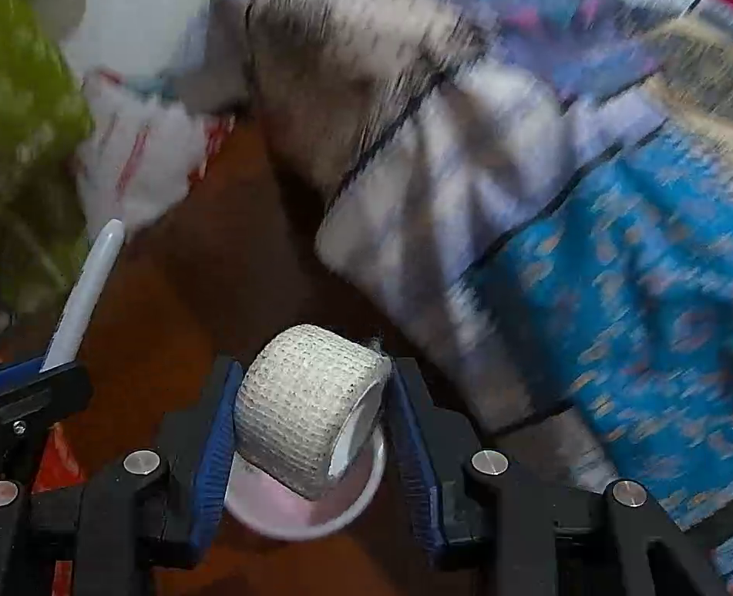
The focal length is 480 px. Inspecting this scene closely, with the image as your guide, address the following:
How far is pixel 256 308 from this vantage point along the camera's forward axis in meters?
0.762

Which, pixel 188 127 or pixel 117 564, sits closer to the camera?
pixel 117 564

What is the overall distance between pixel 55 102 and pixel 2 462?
533 mm

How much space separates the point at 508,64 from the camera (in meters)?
0.294

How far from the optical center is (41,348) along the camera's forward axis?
727mm

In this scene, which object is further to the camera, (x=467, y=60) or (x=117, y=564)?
(x=467, y=60)

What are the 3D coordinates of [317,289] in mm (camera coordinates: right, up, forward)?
(-80, 14, 771)

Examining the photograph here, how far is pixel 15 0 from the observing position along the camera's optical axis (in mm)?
342

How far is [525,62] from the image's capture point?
302mm

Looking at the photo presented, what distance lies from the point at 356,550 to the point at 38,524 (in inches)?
24.33

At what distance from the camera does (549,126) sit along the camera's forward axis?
0.941ft

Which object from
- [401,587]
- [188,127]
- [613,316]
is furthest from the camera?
[188,127]

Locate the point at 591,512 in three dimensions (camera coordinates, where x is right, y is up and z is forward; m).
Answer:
(0.041, -0.038, 0.072)

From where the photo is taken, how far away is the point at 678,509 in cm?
25.4

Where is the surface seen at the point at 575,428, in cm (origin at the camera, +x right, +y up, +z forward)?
(14.0, -8.8, 28.8)

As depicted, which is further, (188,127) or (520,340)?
(188,127)

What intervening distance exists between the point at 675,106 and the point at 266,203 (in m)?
0.705

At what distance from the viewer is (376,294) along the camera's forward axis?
0.381 metres

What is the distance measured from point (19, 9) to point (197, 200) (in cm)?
53.2

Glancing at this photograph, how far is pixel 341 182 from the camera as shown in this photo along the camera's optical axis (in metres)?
0.350

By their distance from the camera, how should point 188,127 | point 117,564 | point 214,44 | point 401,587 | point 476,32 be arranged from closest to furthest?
point 117,564 < point 476,32 < point 214,44 < point 401,587 < point 188,127

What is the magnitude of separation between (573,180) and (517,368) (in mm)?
132

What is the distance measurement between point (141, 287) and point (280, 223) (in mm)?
278
